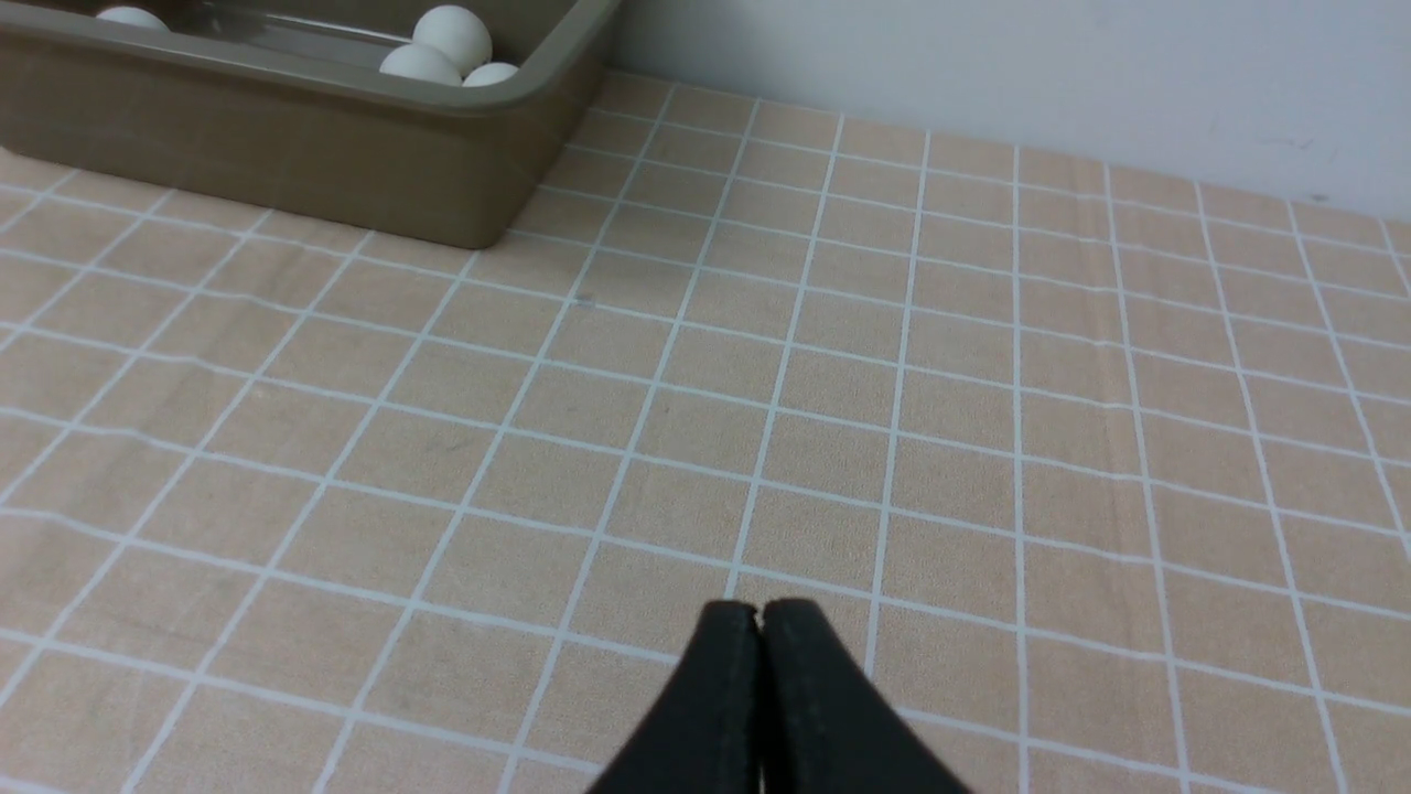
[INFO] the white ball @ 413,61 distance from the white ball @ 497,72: 0.04 m
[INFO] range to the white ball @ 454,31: 0.51 m
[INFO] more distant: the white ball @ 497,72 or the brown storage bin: the white ball
